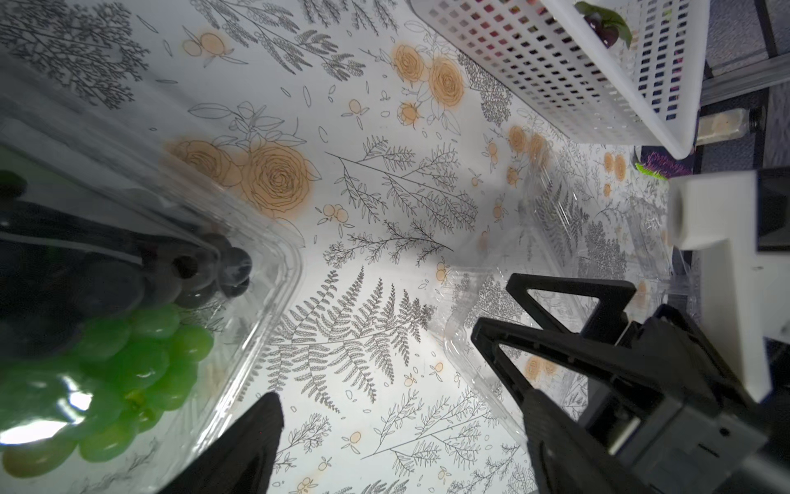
Would a 40 centimeters advance of the TCP along its approach vector fall short of the white basket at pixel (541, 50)? Reply YES or NO.
NO
What's the spacing between the jaw tips and the container at pixel (149, 215)? Tell me briefly.
It measures 15.9 centimeters.
How far do the fingertips need to slide left or right to match up with the white basket? Tell me briefly.
Approximately 11.0 centimeters right.
In the wrist image, what vertical offset does the white basket have from the end effector's pointing axis? Tell me briefly.
Approximately 11.7 centimeters up.
